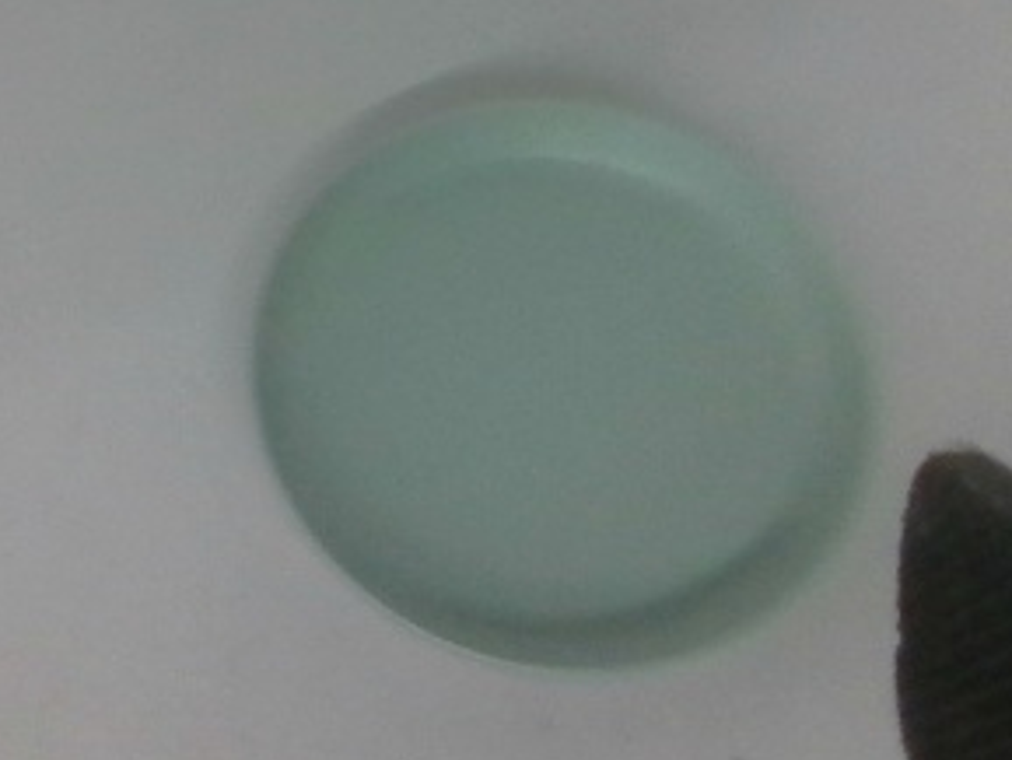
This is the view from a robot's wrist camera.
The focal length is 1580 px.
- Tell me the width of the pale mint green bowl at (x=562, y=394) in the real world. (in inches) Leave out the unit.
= 7.3
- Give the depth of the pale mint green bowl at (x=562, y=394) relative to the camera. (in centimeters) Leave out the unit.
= 49.1
